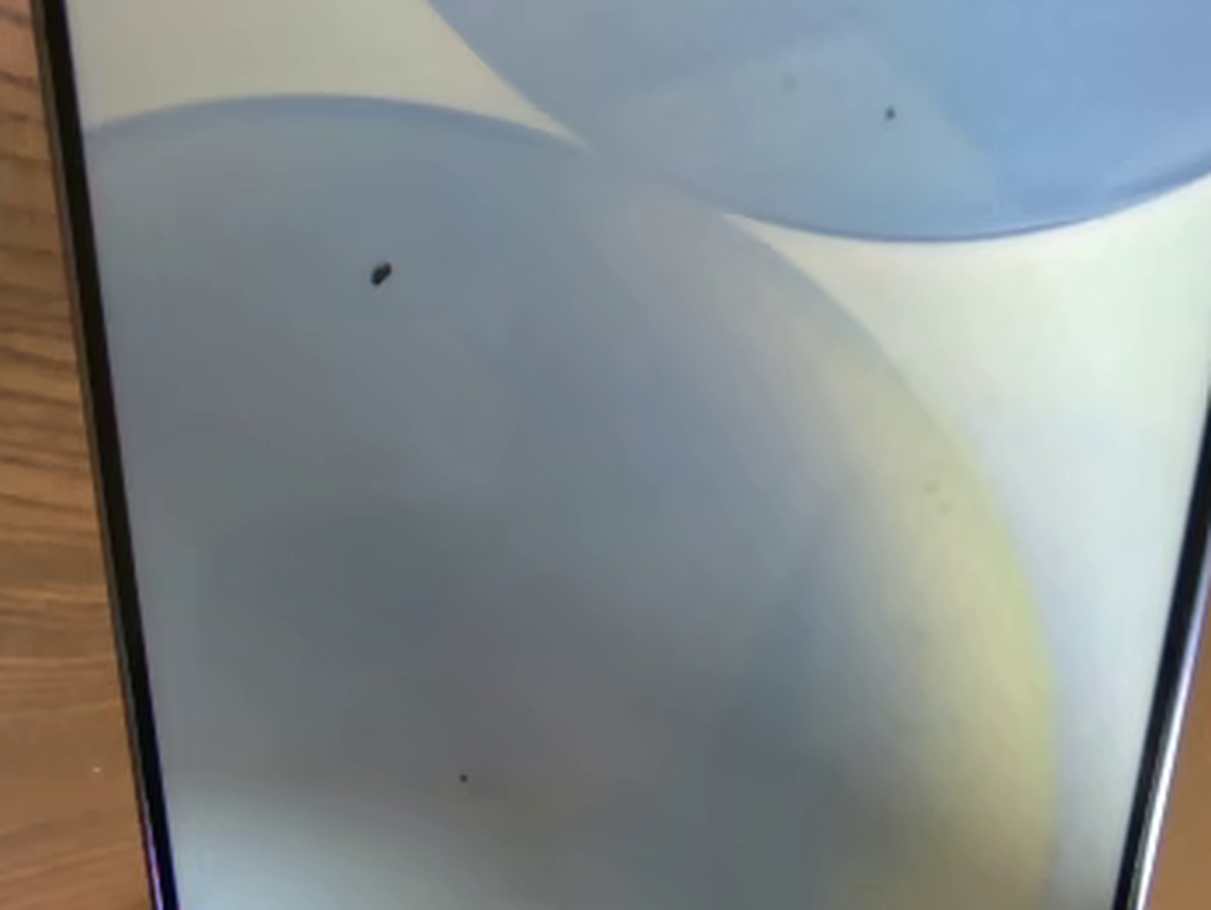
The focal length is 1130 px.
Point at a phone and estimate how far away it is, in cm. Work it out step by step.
Pixel: (666, 326)
Edges: (119, 615), (1195, 615)
Apparent size = 1195 - 119 = 1076 px
Real size ≈ 7.3 cm
Distance = focal length · real size / apparent size = 1130 · 7.3 / 1076 = 7.7 cm
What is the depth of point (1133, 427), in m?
0.072
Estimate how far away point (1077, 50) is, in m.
0.065
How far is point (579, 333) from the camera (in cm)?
7.0
